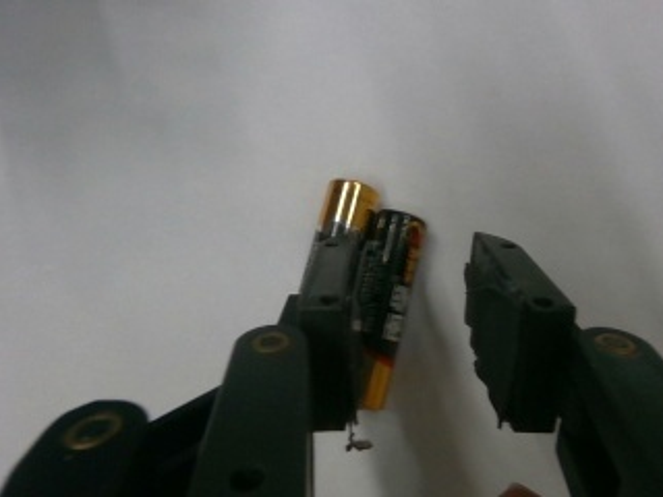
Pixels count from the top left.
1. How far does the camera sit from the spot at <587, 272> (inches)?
4.7 inches or so.
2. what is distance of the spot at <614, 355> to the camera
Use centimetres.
The spot at <614, 355> sits about 6.2 centimetres away.
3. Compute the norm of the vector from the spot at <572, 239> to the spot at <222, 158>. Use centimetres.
It's about 10.4 centimetres.
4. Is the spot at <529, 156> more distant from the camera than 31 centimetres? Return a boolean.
False
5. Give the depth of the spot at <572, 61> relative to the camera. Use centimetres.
The depth is 13.0 centimetres.
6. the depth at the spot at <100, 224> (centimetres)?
I'd estimate 13.8 centimetres.
